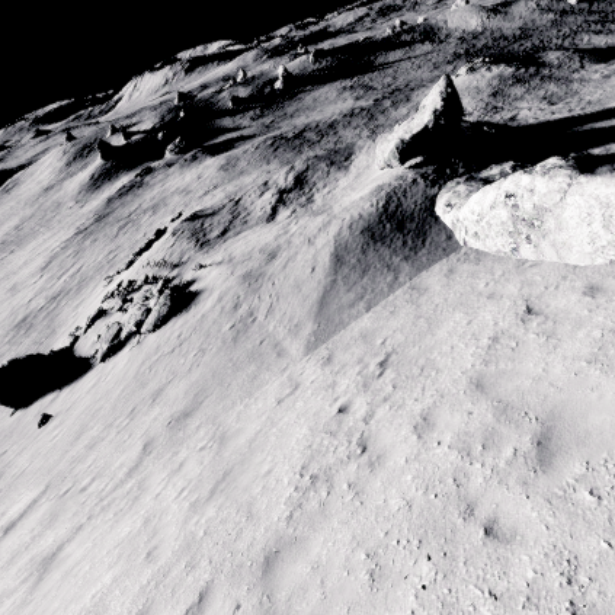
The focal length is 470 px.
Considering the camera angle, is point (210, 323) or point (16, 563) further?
point (210, 323)

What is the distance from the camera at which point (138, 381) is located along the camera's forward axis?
53.4 ft

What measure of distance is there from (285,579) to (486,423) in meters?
3.43

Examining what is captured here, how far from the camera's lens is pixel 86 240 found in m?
48.5

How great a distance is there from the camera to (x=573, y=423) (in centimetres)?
603

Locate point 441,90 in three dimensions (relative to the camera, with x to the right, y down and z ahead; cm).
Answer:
(533, -867, 1753)

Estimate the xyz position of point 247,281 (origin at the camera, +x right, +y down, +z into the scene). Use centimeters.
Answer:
(-231, -111, 1816)

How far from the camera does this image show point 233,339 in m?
14.9

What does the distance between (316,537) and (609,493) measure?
3739 mm

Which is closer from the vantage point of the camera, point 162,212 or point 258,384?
point 258,384

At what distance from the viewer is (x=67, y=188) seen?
2878 inches

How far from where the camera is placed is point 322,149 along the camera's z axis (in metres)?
43.6

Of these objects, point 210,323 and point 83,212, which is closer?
point 210,323

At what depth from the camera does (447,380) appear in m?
8.42

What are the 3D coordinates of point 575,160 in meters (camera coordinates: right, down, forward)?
(6.14, -3.40, 10.19)

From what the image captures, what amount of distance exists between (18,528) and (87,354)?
33.8ft

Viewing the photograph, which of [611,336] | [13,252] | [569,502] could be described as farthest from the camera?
[13,252]

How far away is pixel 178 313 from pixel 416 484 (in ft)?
45.8

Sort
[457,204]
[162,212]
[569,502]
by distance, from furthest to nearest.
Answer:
[162,212] > [457,204] > [569,502]

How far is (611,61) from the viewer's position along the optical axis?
1543 inches

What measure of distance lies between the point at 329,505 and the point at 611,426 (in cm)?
396

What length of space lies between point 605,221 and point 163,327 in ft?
49.7

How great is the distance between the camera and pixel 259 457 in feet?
31.2
